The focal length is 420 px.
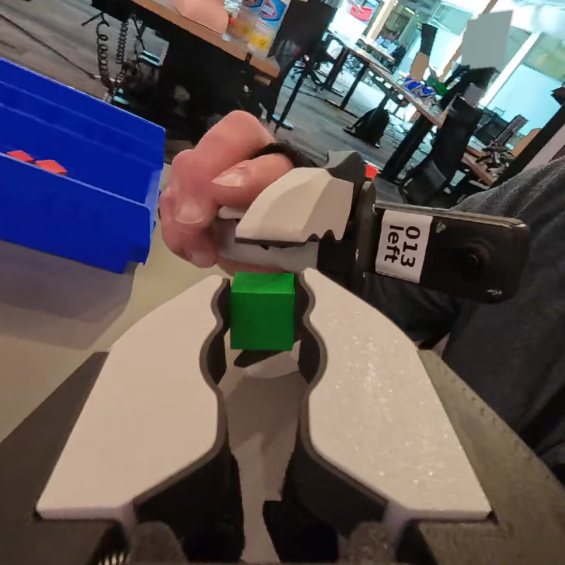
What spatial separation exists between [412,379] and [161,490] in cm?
5.3

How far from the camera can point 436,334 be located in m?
0.456

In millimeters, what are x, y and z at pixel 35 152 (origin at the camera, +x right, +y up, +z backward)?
(-324, 167, -544)

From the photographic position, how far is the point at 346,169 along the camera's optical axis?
0.610 feet

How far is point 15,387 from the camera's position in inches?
12.33

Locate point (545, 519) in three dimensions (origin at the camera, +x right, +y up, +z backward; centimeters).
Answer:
(3.8, -3.5, -6.0)

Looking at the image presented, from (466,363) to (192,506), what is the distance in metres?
0.359

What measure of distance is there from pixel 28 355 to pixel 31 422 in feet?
1.040

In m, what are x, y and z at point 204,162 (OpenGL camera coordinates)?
(-0.035, 0.051, -0.186)

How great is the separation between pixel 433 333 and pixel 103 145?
0.476m

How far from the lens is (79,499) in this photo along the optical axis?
0.060 metres

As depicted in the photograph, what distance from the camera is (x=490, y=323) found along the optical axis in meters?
0.369

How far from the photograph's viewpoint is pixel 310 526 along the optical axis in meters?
0.325

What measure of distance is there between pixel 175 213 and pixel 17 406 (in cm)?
22.5

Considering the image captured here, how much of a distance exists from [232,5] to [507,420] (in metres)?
2.022

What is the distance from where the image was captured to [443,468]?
0.067m

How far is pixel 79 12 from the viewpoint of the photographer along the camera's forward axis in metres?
3.770

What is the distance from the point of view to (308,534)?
1.050ft
